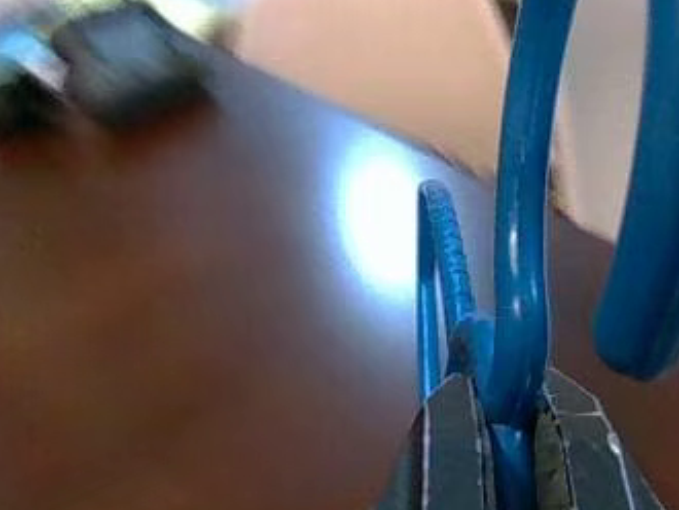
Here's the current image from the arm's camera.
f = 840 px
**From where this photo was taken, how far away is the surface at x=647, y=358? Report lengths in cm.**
Roughly 6.7 centimetres from the viewpoint.

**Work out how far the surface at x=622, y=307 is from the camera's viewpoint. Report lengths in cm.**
Approximately 6.7 centimetres.

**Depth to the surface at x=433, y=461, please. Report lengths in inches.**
The surface at x=433, y=461 sits about 3.2 inches away.

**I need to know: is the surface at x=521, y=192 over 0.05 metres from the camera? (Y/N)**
Y.

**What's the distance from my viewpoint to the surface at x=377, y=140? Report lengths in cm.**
Roughly 57.4 centimetres.

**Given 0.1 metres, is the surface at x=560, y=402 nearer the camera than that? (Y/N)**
Y.

